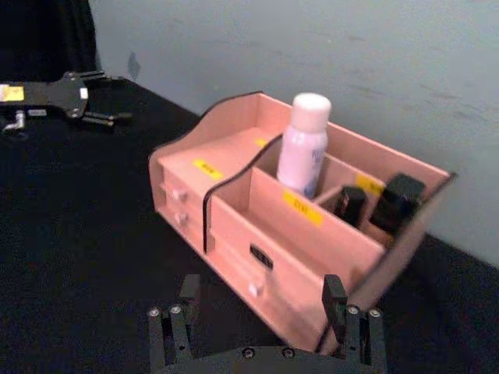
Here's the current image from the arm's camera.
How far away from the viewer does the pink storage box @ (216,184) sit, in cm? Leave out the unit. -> 34.8
